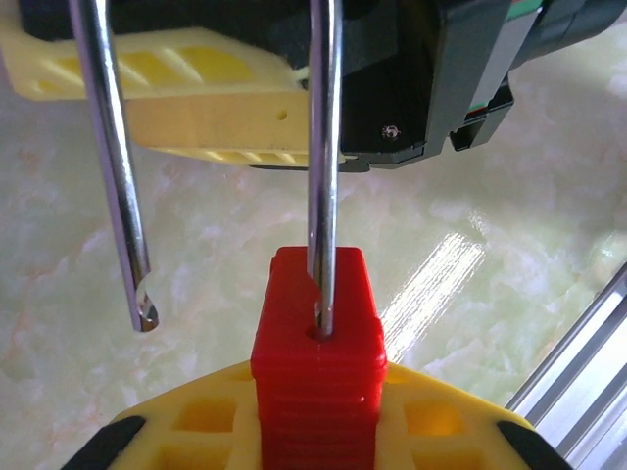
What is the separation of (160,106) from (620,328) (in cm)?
29.6

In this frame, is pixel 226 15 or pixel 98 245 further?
pixel 98 245

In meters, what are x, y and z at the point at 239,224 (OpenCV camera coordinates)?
(-0.043, -0.006, 0.225)

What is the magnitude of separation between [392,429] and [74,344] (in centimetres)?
22.1

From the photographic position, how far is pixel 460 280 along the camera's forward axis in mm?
237

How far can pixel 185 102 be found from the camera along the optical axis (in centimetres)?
10.9

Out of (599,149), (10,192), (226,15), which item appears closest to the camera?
(226,15)

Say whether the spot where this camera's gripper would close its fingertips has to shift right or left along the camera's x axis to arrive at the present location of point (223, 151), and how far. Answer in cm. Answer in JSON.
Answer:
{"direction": "left", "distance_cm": 2.6}

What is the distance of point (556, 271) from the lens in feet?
0.795

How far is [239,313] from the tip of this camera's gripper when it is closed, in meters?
0.140

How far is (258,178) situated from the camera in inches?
8.88

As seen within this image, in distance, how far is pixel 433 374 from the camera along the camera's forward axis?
237 millimetres

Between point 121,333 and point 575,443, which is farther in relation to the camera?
point 575,443

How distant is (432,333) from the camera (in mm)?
237

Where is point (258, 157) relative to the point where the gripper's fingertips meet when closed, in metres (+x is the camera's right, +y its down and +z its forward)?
(-0.017, -0.052, 0.014)

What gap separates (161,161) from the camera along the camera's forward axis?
221mm

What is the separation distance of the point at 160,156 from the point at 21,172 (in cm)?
7.8

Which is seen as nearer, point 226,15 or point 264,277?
point 226,15

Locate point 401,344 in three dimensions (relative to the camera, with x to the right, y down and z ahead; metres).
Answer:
(0.054, 0.067, 0.235)

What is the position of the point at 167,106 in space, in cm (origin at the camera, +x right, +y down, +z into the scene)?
(-4.2, -3.7, 11.0)

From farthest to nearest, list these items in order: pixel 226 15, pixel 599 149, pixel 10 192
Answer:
pixel 599 149, pixel 10 192, pixel 226 15

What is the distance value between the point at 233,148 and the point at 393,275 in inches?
6.09

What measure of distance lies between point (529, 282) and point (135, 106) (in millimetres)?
238

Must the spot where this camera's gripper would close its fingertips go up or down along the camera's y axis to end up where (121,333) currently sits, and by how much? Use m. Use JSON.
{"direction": "down", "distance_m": 0.028}

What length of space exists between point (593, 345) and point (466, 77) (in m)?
0.258

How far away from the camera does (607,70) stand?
0.241m

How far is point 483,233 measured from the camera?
23.8 centimetres
